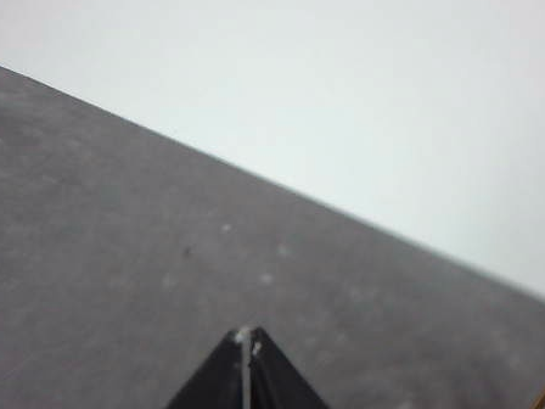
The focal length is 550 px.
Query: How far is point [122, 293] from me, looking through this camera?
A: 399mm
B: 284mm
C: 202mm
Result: A
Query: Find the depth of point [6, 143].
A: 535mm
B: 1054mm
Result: A
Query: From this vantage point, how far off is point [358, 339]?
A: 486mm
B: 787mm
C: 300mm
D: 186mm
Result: A
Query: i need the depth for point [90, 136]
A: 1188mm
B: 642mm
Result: B
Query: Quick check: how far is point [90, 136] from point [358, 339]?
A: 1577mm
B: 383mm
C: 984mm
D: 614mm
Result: B
